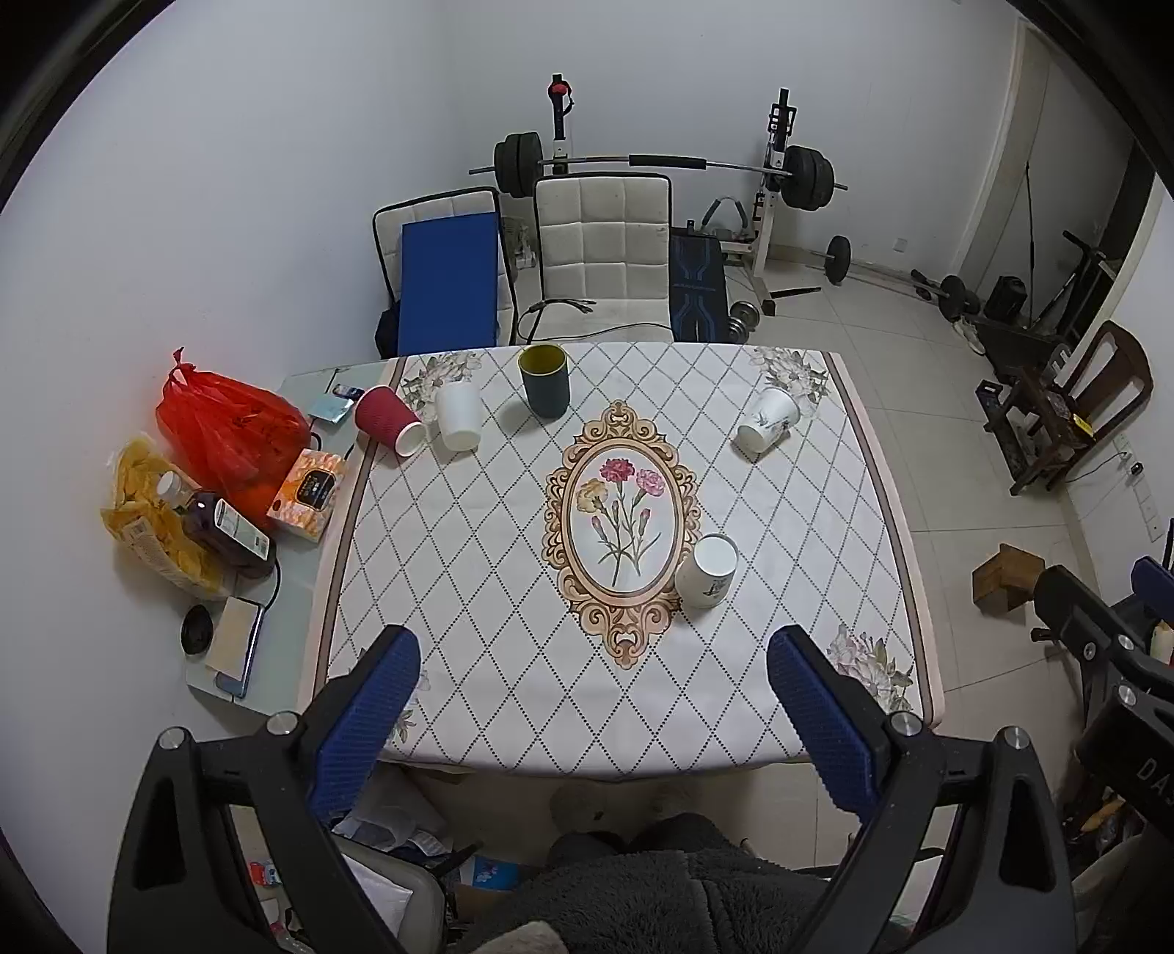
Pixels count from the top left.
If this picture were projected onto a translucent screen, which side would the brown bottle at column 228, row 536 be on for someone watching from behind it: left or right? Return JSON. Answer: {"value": "right"}
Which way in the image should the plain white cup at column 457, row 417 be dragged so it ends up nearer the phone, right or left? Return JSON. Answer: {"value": "left"}
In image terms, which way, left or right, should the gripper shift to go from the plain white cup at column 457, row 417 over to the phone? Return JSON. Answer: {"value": "left"}
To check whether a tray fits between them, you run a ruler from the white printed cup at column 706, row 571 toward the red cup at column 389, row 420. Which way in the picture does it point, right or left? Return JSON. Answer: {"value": "left"}
